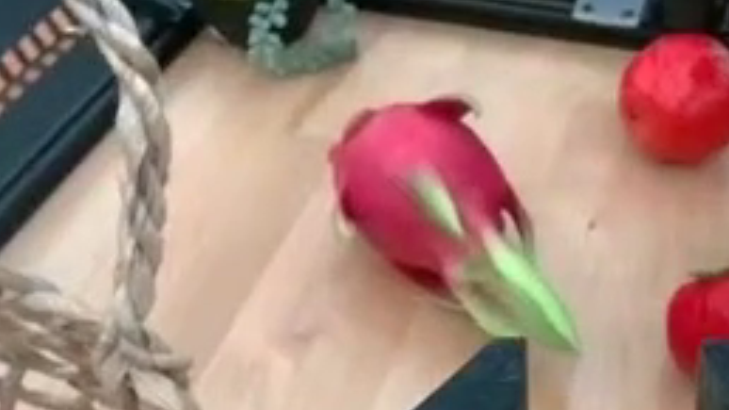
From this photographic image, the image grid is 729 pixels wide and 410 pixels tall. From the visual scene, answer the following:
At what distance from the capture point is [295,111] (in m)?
0.660

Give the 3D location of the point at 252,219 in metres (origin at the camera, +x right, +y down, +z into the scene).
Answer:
(-0.066, 0.009, 0.585)

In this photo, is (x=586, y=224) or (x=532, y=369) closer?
(x=532, y=369)

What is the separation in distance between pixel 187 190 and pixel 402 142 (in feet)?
0.595

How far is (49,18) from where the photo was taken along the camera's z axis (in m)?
2.480

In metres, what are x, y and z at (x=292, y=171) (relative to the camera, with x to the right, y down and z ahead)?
(-0.044, -0.022, 0.614)

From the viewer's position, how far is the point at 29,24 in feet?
8.129

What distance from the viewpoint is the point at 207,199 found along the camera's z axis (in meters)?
0.603

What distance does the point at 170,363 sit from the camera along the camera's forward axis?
0.847 ft

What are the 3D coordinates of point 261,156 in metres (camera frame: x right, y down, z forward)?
(-0.065, -0.031, 0.629)

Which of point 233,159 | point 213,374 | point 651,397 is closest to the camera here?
point 651,397

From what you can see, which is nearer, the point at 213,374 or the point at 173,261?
the point at 213,374

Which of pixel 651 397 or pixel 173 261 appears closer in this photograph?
pixel 651 397

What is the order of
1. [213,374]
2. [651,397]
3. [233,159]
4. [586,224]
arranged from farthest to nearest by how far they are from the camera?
1. [233,159]
2. [586,224]
3. [213,374]
4. [651,397]

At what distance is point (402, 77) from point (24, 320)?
1.427 ft

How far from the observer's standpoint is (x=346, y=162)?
50.5cm

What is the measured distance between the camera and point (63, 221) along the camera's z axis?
60.0cm

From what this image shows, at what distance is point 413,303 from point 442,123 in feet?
0.340

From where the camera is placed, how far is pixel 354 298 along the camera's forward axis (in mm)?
528

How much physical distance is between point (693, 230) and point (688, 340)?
0.414 feet

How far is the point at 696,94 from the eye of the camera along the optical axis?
0.538 m

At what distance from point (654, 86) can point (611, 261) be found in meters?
0.114

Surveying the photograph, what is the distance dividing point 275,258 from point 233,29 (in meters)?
0.212
